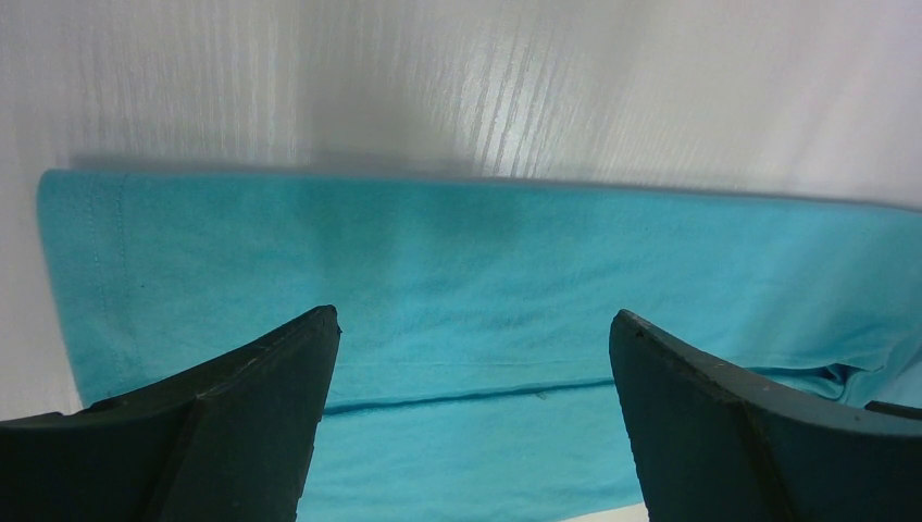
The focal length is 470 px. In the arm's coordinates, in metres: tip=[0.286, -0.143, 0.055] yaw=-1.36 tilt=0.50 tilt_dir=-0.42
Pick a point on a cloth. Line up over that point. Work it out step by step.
Cloth: at (478, 276)
Going straight down, the gripper lands at: (438, 267)
Offset right in the picture ≈ 0.017 m
Offset up in the picture ≈ -0.007 m
Picture right, in the arm's axes = (cos(yaw), sin(yaw)) = (cos(-1.36), sin(-1.36)) = (0.209, -0.978)
Picture up, in the arm's axes = (-sin(yaw), cos(yaw)) = (0.978, 0.209)
Move = offset right × picture right + offset up × picture up = 0.017 × (0.209, -0.978) + (-0.007) × (0.978, 0.209) = (-0.003, -0.018) m
Target = tip + move = (0.286, -0.143) + (-0.003, -0.018) = (0.283, -0.161) m
Length of the move = √((-0.003)² + (-0.018)²) = 0.018 m
Lined up before moving (within 0.02 m)? 0.018 < 0.02, so yes
